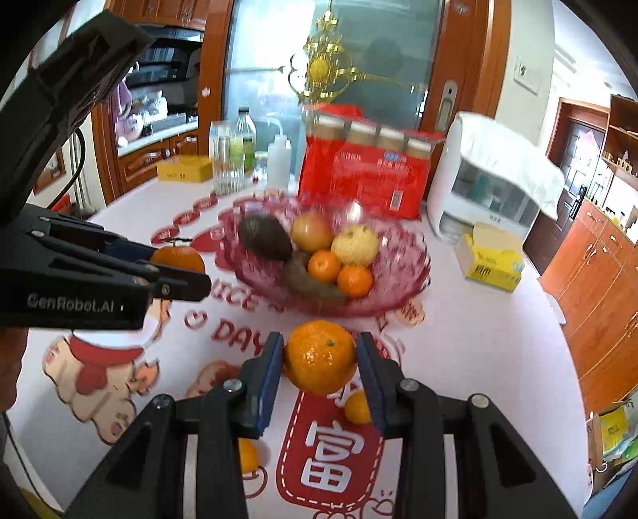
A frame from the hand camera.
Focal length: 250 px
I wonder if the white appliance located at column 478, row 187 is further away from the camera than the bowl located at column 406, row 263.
Yes
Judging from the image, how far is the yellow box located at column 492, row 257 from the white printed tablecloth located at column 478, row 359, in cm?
About 22 cm
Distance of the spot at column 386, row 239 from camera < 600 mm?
Yes
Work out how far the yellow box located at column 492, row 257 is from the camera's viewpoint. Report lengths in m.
About 0.38 m
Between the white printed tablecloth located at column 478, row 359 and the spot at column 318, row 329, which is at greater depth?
The white printed tablecloth located at column 478, row 359
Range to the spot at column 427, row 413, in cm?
About 6 cm
